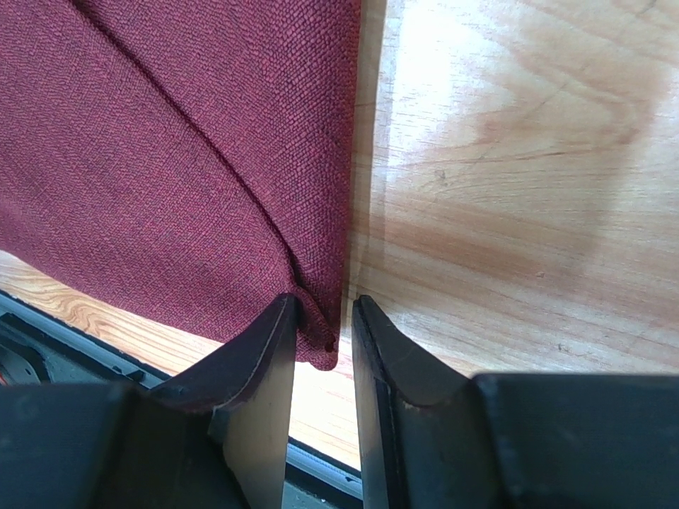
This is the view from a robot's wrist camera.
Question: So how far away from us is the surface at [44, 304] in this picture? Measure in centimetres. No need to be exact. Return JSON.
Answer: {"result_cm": 28}

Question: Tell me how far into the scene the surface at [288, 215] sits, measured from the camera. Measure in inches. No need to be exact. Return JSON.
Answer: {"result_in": 5}

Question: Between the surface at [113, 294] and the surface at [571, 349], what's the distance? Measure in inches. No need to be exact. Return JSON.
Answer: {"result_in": 7}

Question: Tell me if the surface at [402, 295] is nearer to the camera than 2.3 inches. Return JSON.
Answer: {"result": false}

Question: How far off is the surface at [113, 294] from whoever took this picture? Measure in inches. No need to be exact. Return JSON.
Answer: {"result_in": 8}

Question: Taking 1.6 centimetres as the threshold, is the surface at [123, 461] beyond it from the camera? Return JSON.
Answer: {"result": true}

